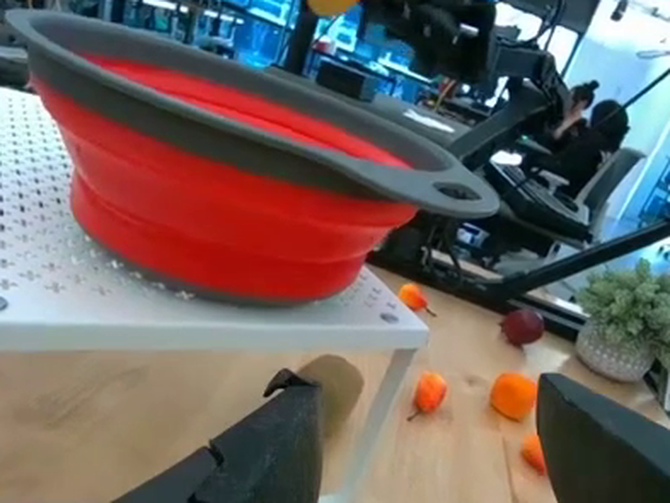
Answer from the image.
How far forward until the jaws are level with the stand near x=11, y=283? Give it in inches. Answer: 3.5 inches
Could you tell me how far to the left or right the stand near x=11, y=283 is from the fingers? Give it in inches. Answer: left 5.6 inches
